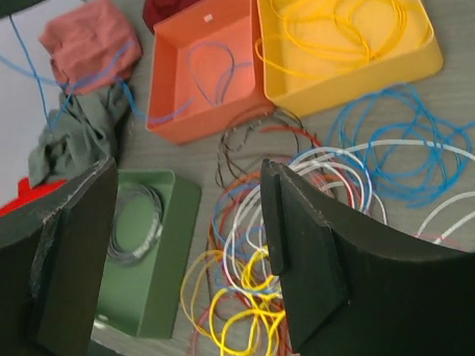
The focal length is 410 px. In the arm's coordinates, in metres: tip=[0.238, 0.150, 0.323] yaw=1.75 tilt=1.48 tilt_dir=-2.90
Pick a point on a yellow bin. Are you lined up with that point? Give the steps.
Yellow bin: pixel (318, 69)
Where the gripper would land if lowered straight down: (413, 298)
Error right in the image: about -0.037 m
Error up in the image: about 0.274 m
Image right, in the arm's axes = (cos(yaw), sin(yaw)) = (cos(1.75), sin(1.75)) = (-0.178, 0.984)
Image up, in the arm's axes = (-sin(yaw), cos(yaw)) = (-0.984, -0.178)
Move = error right * image right + error up * image up = -0.037 * (-0.178, 0.984) + 0.274 * (-0.984, -0.178) = (-0.263, -0.085) m
New position = tip + move = (0.238, 0.150) + (-0.263, -0.085) = (-0.025, 0.065) m
Distance to move = sqrt((-0.263)^2 + (-0.085)^2) = 0.276 m
Lined up (within 0.02 m)? 0.276 >= 0.02, so no
